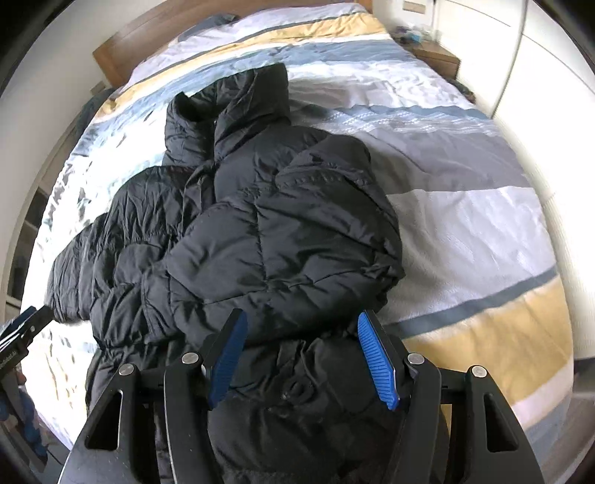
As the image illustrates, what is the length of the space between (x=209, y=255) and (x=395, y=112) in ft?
1.506

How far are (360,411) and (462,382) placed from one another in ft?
0.456

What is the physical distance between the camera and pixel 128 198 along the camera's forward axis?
330 mm

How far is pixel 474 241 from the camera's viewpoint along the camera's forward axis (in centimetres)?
27.5

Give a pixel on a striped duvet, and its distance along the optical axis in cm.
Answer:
(464, 231), 28.2 cm

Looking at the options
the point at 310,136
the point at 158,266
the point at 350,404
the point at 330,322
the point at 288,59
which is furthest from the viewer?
the point at 288,59

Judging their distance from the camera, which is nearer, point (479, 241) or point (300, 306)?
point (300, 306)

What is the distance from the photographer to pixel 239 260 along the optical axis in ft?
0.733

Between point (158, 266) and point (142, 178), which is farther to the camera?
point (142, 178)

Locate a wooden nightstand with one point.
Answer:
[435,56]

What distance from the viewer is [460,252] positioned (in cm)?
27.1

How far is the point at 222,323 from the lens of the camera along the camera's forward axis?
0.207m

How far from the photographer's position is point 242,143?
1.127 ft

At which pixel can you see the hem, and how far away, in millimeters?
(297, 401), 177 millimeters

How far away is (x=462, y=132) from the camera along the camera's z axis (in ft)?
1.173

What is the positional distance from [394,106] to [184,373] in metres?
0.566

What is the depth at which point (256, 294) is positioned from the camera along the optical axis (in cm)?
20.9

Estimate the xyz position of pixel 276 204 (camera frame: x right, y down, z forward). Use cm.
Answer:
(-2.7, -5.2, 23.4)

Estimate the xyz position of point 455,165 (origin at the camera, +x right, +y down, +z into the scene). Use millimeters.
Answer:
(279, -164, 329)

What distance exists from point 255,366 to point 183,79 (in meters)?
1.059
